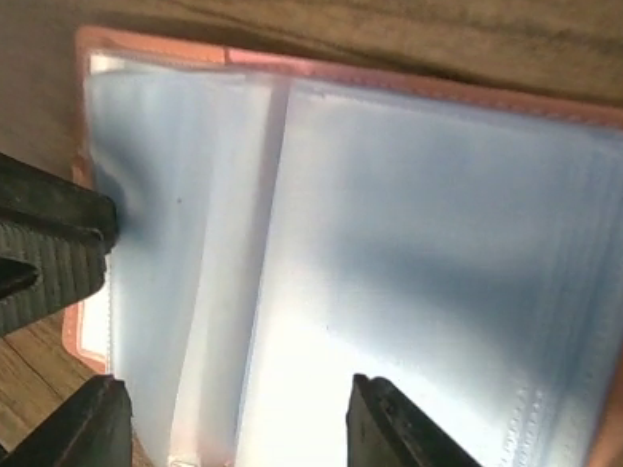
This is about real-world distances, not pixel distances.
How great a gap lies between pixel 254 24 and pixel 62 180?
6.5 cm

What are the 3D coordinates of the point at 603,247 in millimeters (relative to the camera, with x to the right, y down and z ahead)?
(46, 2, 106)

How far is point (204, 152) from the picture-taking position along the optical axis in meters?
0.145

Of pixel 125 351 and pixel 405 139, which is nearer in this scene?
pixel 405 139

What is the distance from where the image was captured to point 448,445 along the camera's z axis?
2.94 inches

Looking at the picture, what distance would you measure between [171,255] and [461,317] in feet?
0.237

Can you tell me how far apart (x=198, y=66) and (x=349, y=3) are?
40mm

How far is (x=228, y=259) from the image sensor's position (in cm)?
14.6

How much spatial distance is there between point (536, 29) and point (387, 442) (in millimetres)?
77

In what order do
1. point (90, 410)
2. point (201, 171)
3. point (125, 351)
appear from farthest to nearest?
point (125, 351)
point (201, 171)
point (90, 410)

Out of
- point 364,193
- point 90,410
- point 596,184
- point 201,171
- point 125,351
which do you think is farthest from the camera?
point 125,351

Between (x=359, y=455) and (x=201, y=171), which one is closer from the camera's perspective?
(x=359, y=455)

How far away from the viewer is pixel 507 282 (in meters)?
0.114

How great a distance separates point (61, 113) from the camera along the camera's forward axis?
0.191 metres

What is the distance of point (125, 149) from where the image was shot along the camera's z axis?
15.8 cm

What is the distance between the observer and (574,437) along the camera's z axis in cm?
11.2

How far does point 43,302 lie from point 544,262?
4.31 inches

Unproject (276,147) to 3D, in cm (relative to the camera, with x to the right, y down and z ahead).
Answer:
(-0.8, -1.9, 13.6)

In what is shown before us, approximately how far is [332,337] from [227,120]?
0.176ft

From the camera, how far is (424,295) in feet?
0.399

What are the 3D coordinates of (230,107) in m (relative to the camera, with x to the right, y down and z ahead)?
(-0.019, -0.029, 0.140)

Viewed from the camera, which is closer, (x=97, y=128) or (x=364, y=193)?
(x=364, y=193)

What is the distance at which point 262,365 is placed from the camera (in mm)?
144
